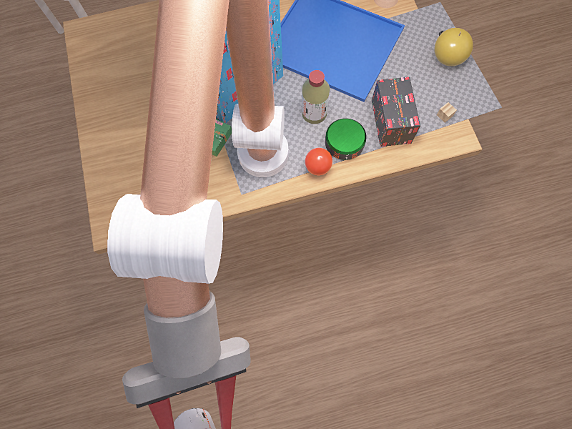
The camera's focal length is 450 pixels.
**Measured from the camera, is pixel (9, 398) farther than the can seen at (345, 139)? Yes or no?**
yes

**camera distance: the ball seen at (318, 161) less than pixel (104, 405)? Yes or no?**
yes

**Distance of pixel (168, 171) from the lens (m)?**
0.404

**Tell me the distance from the viewpoint to the box seen at (395, 111). (in m)**
0.902

